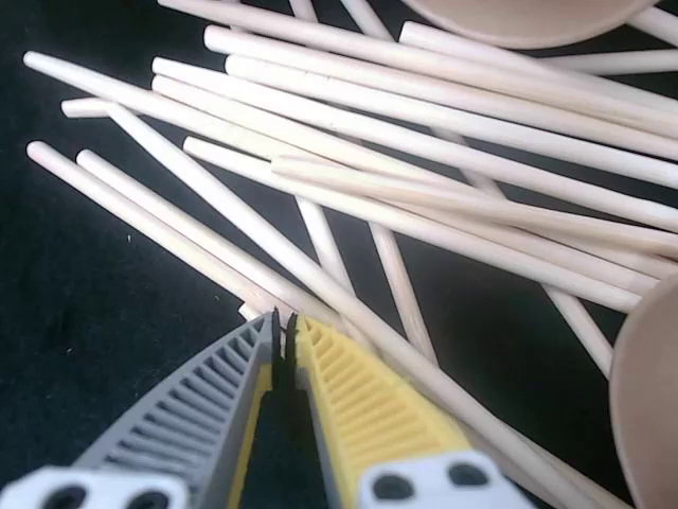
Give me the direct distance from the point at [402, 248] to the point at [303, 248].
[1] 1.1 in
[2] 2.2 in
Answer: 1
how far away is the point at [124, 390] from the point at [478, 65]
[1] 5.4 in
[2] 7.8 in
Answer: 1
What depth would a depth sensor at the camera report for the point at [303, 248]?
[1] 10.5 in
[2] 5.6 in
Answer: 2
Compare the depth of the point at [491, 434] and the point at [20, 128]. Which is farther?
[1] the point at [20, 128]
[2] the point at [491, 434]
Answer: 1
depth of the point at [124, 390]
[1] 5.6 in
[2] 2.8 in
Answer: 1
